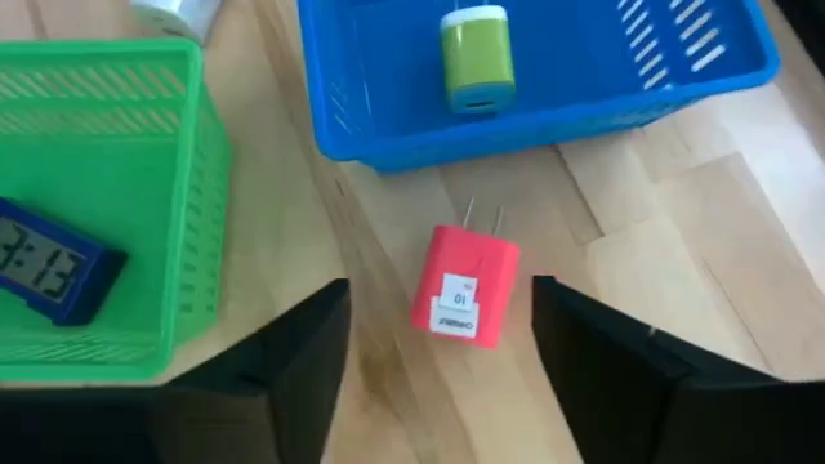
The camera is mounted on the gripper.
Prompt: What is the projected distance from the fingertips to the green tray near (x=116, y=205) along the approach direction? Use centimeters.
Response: 8.8 centimetres.

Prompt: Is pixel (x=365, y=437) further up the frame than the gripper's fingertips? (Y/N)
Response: N.

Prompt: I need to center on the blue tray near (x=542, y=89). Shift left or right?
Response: Right.

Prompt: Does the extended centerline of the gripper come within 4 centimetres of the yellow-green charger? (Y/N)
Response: N.

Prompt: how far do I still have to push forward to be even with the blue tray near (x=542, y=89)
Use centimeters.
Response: 11.2 centimetres.

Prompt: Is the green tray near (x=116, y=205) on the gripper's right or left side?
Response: Left.

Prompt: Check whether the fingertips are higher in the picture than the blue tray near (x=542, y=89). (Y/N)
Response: N.

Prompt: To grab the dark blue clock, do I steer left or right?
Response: Left.

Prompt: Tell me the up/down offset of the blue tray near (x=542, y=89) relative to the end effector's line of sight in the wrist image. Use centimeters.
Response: 4.7 centimetres up.

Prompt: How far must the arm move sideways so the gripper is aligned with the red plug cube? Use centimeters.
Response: 1.0 centimetres to the right.

